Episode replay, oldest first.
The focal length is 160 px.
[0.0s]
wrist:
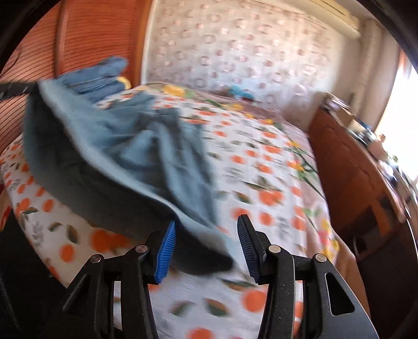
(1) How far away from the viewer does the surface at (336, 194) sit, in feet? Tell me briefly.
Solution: It's 3.7 feet away.
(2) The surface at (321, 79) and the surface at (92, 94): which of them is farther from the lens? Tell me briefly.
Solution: The farther one is the surface at (321, 79).
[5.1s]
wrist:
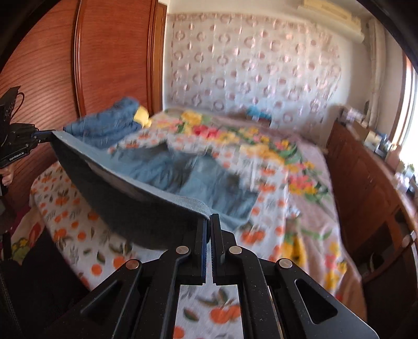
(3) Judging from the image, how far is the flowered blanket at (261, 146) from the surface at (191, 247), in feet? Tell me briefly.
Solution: Roughly 3.8 feet in a straight line.
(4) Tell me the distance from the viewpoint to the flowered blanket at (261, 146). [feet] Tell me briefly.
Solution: Around 3.7 feet.
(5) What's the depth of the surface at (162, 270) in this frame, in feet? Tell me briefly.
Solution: Roughly 0.2 feet from the viewpoint.
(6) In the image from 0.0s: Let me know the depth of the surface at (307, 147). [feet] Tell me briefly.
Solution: I'd say 3.7 feet.
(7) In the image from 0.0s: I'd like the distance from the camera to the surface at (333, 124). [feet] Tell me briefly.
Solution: Roughly 4.4 feet from the viewpoint.
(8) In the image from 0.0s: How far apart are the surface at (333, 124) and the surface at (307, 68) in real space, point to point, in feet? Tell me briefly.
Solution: 2.6 feet or so.
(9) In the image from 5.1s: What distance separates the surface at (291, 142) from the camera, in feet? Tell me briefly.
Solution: It's 4.1 feet away.
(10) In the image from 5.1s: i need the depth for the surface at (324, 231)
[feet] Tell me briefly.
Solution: Estimated at 1.9 feet.
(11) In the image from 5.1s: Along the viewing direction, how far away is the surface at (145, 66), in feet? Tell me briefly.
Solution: I'd say 3.6 feet.
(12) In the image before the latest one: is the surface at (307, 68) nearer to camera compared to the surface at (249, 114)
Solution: No
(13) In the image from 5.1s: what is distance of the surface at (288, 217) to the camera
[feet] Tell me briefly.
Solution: That's 2.0 feet.
